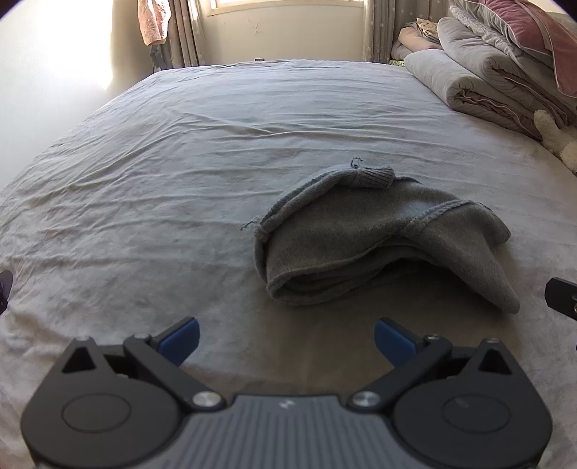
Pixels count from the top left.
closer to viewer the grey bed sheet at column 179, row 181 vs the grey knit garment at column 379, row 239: the grey knit garment
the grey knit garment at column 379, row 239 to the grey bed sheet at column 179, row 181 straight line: 308 millimetres
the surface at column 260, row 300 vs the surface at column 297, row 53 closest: the surface at column 260, row 300
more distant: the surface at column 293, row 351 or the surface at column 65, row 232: the surface at column 65, row 232
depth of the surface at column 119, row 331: 200 millimetres
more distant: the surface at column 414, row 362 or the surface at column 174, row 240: the surface at column 174, row 240
